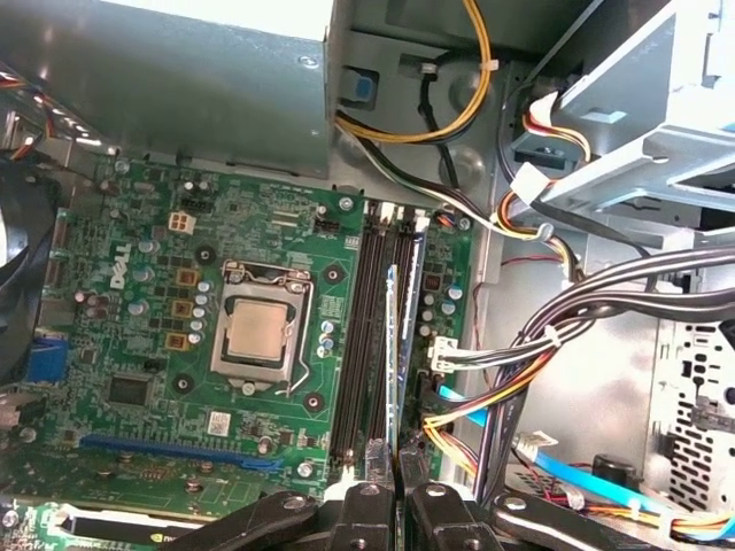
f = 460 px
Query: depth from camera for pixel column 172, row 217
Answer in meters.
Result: Depth: 0.257 meters.
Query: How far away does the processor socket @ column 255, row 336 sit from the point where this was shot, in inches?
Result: It's about 10.3 inches away.
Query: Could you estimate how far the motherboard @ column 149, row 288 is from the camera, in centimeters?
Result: I'd estimate 26.4 centimeters.
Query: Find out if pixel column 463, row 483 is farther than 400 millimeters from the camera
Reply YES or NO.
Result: NO
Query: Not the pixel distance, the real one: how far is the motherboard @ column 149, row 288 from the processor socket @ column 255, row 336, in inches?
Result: Straight line: 2.7 inches.
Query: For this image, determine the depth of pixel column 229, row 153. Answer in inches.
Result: 10.2 inches or so.
